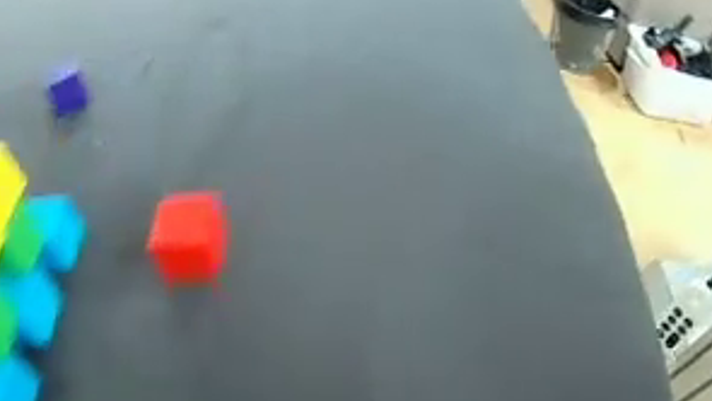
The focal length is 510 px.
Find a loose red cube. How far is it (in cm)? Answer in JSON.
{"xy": [187, 237], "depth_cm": 24.3}
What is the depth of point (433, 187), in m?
0.29
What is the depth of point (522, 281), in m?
0.26
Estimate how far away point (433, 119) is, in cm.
33.0
